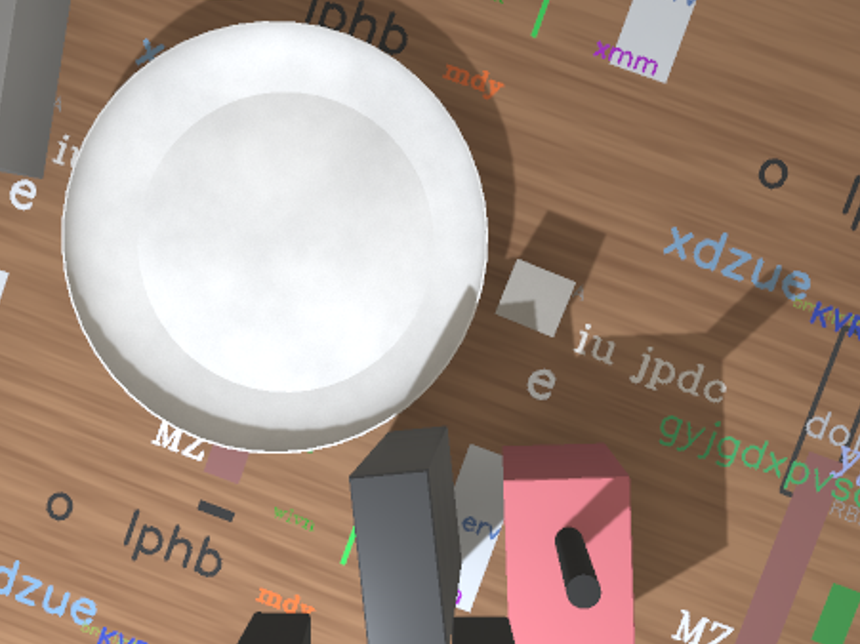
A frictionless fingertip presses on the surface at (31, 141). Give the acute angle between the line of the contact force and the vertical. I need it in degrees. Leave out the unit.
90
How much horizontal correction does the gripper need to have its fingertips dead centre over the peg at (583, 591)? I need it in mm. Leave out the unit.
60
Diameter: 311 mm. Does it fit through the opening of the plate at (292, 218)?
No
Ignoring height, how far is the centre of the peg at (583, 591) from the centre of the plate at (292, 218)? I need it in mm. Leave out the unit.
182
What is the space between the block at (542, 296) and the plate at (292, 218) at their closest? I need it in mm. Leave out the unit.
9
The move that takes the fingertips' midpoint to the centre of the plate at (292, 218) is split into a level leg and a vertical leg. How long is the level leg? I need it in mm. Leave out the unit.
122
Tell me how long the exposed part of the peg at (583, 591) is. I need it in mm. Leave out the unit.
59
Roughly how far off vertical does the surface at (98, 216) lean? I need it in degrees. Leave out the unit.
55
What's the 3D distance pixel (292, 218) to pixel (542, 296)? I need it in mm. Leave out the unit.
129
